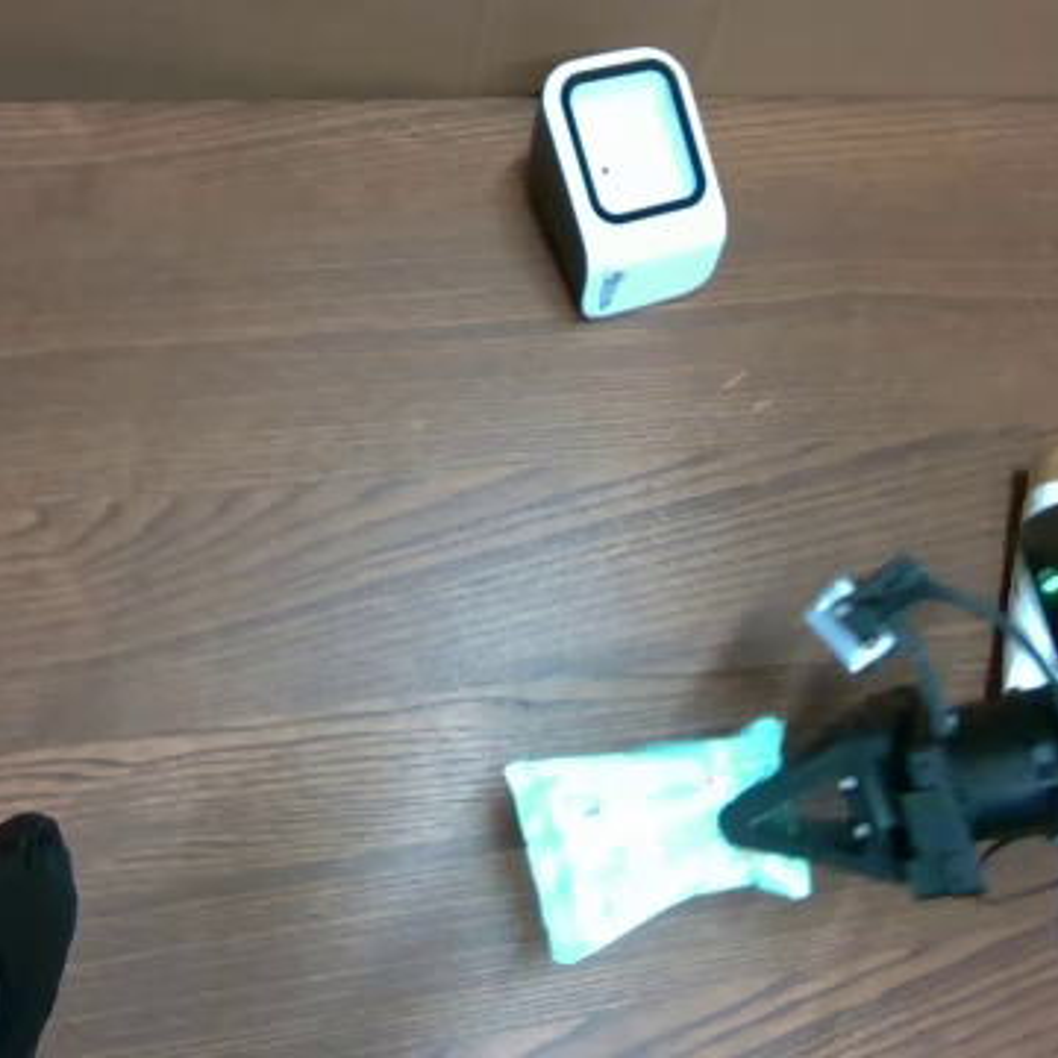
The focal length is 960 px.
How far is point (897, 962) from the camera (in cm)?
49.4
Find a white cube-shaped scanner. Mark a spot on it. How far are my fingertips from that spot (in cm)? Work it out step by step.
Where the fingertips would meet: at (547, 869), depth ≈ 9.5 cm
White cube-shaped scanner: at (621, 174), depth ≈ 52.6 cm
Ahead = object depth - fingertip depth = 52.6 - 9.5 = 43.1 cm
Right of the fingertips ≈ 3.6 cm
Down from the fingertips ≈ -23.1 cm
Total distance = √(ahead² + right² + down²) = √(43.1² + 3.6² + (-23.1)²) = 49.0 cm
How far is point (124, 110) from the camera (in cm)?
56.7
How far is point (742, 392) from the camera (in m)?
0.582
